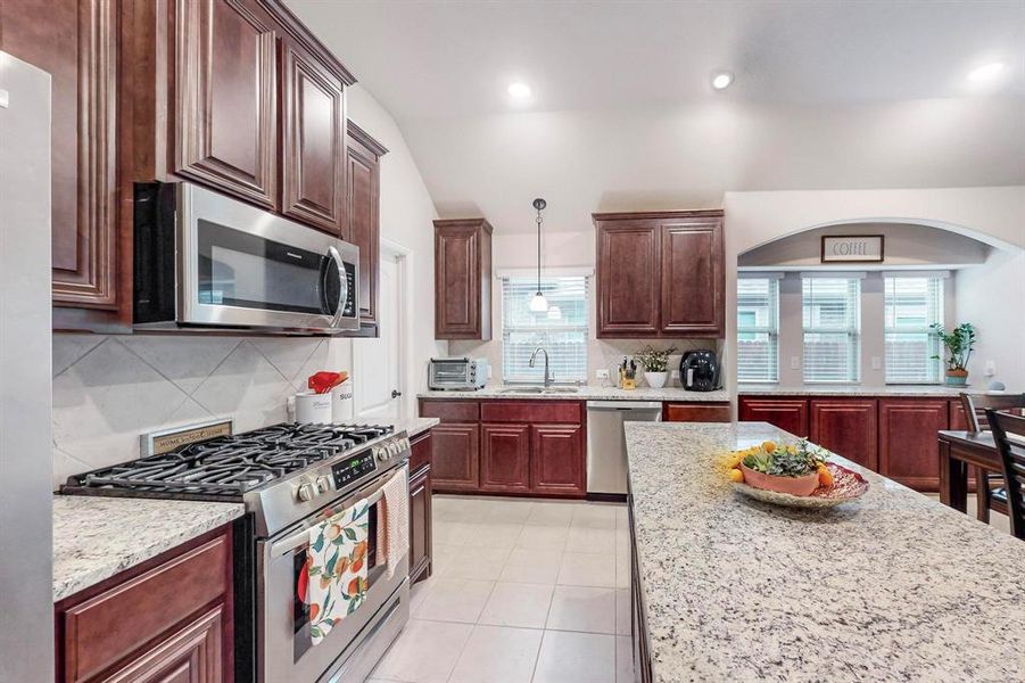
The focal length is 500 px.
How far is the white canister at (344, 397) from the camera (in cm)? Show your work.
Edges: (346, 377), (347, 421)
Actual size ≈ 24.3 cm
Size in pixels = √((347 − 346)² + (421 − 377)²) = 44 px
Depth = focal length × actual size / size in pixels = 500 × 24.3 / 44 = 276.1 cm
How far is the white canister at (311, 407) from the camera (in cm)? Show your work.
Edges: (294, 407), (332, 407)
Actual size ≈ 17.9 cm
Size in pixels = 332 − 294 = 38 px
Depth = focal length × actual size / size in pixels = 500 × 17.9 / 38 = 235.5 cm
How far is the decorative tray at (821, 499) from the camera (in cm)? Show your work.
Edges: (747, 497), (861, 475)
Actual size ≈ 30.1 cm
Size in pixels = √((861 − 747)² + (497 − 475)²) = 116 px
Depth = focal length × actual size / size in pixels = 500 × 30.1 / 116 = 129.7 cm
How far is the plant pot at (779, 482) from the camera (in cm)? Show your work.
Edges: (742, 477), (818, 485)
Actual size ≈ 19.8 cm
Size in pixels = √((818 − 742)² + (485 − 477)²) = 76 px
Depth = focal length × actual size / size in pixels = 500 × 19.8 / 76 = 130.3 cm
